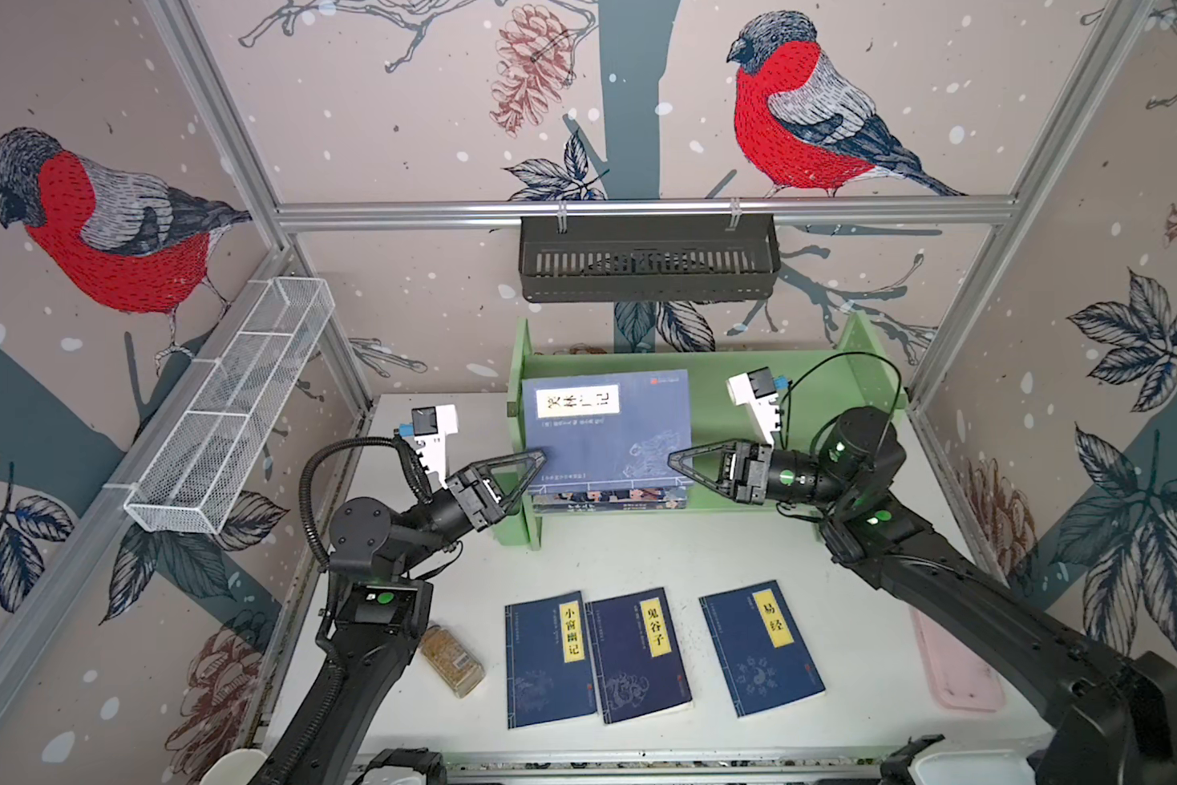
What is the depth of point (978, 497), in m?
1.070
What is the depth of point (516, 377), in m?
0.771
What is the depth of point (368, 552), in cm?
52.4
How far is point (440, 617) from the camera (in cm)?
91.6
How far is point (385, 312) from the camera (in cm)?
111.6
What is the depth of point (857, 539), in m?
0.584
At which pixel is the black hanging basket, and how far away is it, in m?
(556, 263), 0.948 m
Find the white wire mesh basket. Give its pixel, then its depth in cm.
(229, 414), 78.2 cm
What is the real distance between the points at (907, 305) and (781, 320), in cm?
22.8
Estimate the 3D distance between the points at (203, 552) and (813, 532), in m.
0.942
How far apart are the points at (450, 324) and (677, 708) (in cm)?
78.5
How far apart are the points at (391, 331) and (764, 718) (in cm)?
94.0
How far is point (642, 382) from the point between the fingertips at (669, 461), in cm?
9.3
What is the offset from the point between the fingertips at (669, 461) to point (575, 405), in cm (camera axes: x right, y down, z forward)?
-10.5, -6.3, 0.2
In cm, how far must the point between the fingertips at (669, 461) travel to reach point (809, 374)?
17.7
